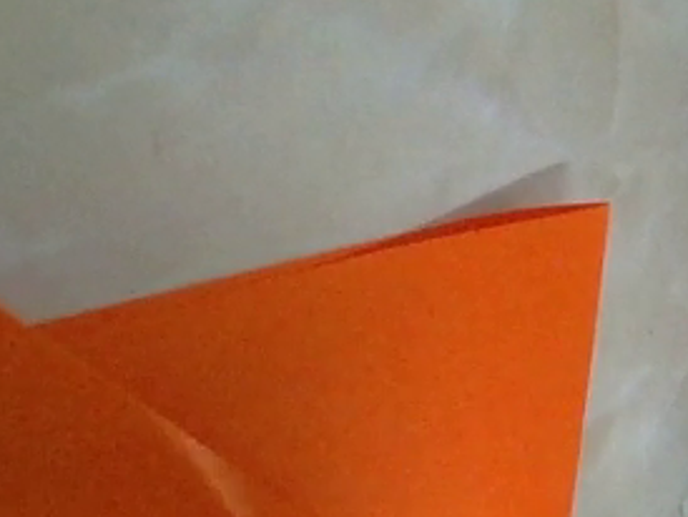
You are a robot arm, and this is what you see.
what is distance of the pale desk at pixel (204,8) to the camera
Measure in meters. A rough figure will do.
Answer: Approximately 0.07 meters
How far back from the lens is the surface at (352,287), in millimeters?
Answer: Approximately 79 millimeters
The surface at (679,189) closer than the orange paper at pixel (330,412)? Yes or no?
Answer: No
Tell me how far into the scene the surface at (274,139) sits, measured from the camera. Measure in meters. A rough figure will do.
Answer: Approximately 0.07 meters
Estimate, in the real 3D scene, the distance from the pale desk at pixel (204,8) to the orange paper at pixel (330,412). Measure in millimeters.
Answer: Approximately 32 millimeters
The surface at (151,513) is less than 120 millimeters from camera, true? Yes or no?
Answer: Yes
